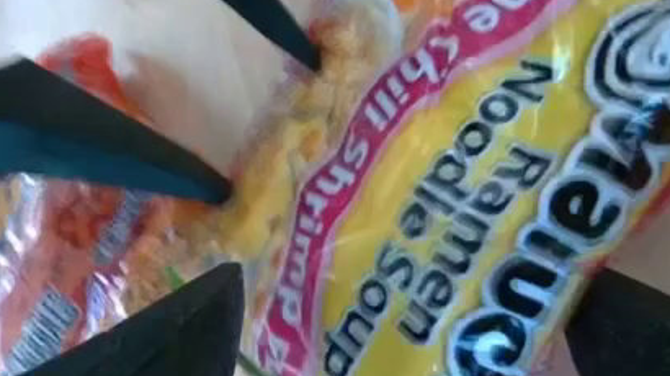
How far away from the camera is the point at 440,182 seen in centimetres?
9.5

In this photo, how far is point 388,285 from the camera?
0.10m

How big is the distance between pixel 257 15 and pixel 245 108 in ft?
0.21

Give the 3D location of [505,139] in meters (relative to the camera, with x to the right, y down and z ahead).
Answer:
(0.029, -0.008, 0.090)

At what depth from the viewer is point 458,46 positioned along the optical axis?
0.10 metres

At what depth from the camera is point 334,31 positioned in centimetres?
12.8

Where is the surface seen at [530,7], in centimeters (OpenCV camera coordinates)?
(3.5, -3.2, 9.3)

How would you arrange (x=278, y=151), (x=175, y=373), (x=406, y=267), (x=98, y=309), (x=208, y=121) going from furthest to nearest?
(x=208, y=121), (x=98, y=309), (x=278, y=151), (x=406, y=267), (x=175, y=373)

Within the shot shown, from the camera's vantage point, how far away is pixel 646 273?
4.24 inches

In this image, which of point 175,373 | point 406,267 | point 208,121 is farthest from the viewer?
point 208,121

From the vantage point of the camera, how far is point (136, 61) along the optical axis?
0.23 metres

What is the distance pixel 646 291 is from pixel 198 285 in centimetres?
7.2

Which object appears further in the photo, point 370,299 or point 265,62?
point 265,62

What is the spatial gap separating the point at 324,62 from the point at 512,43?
0.162 feet

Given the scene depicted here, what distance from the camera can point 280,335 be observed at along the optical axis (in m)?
0.11

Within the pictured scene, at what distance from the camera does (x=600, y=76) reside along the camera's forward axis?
0.08m

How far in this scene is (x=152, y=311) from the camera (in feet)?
0.26

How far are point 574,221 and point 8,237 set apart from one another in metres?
0.18

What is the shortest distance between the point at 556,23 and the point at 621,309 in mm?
48

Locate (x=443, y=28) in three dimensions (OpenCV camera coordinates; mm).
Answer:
(21, -31, 103)

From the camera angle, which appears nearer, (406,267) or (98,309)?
(406,267)

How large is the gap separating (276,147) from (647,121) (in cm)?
8.0

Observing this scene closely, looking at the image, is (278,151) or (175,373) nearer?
(175,373)
